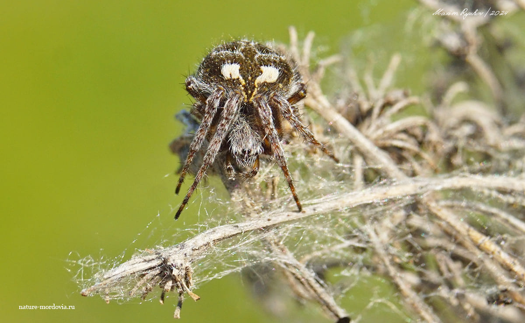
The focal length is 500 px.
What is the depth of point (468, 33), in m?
0.04
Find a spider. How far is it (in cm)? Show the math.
Location: (244, 111)
Edge pixels: (178, 217), (260, 44)
Apparent span = √((260 − 178)² + (217 − 44)²) = 191 px
Real span ≈ 1.3 cm
Distance = focal length × real span / apparent span = 500 × 1.3 / 191 = 3.4 cm
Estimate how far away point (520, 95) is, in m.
0.04
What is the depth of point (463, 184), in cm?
3.4
